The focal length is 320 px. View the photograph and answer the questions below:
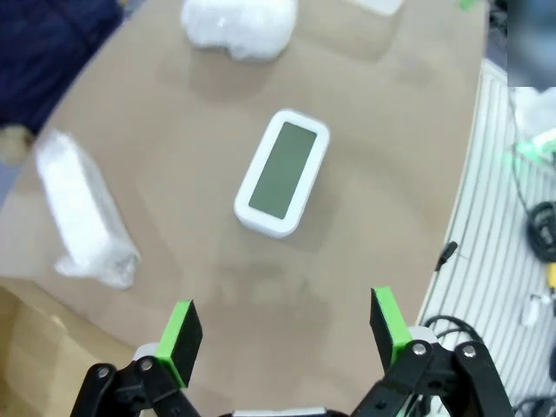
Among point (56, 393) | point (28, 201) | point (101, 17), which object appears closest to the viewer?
point (56, 393)

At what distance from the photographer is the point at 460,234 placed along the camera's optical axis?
521 millimetres

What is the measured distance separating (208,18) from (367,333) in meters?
0.447

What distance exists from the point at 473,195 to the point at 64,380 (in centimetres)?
75.1

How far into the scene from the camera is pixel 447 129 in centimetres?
41.6

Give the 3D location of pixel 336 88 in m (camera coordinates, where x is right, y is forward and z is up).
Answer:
(0.078, 0.415, 0.176)

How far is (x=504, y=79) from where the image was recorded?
2.050 feet

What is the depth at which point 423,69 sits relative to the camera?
17.20 inches

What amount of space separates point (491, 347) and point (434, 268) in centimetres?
30.2

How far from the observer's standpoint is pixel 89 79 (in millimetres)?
398

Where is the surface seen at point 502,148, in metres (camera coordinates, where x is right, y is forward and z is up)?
(0.495, 0.572, 0.146)

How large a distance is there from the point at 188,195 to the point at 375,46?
14.37 inches

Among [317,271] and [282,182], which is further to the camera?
[317,271]

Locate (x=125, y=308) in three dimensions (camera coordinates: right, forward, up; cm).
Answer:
(-18.7, 33.6, -11.5)

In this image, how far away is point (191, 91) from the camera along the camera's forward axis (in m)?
0.401

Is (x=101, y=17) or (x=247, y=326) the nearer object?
(x=247, y=326)

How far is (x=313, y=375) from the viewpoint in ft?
1.094

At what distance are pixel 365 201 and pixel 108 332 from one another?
35.9 cm

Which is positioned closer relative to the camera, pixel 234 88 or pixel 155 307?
pixel 155 307

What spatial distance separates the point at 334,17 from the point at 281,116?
0.248m

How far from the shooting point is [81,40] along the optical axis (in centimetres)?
43.6

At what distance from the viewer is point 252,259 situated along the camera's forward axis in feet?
1.179

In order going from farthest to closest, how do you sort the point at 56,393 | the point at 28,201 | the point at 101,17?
the point at 101,17 → the point at 28,201 → the point at 56,393
